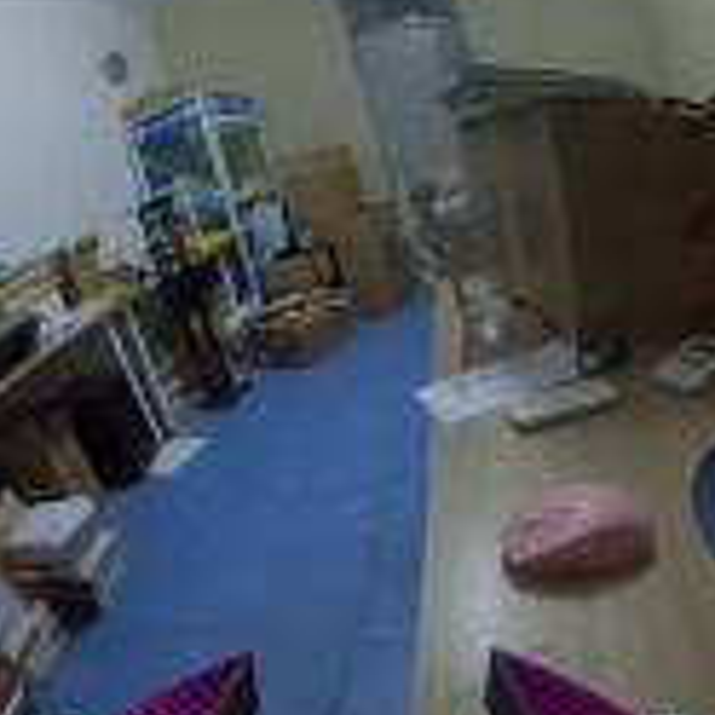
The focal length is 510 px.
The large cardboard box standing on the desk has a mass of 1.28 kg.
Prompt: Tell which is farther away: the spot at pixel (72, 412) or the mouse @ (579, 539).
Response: The spot at pixel (72, 412) is the more distant one.

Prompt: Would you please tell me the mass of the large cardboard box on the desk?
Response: 1.28 kg

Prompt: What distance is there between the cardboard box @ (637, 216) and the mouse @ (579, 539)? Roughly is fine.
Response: Roughly 0.4 metres in a straight line.

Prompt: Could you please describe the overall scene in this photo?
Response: This is a cluttered room seen from beside a wooden desk, with a computer mouse, a sheet of paper and several small items on the desktop. Across the floor there is another crowded table, a tall display cabinet and a number of cardboard boxes. A door is visible in the far wall.

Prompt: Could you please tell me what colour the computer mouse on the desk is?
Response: It is pink.

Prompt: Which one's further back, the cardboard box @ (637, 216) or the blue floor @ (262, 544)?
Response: The blue floor.

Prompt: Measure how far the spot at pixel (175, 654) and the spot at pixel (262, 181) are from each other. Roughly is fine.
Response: roughly 3.4 metres

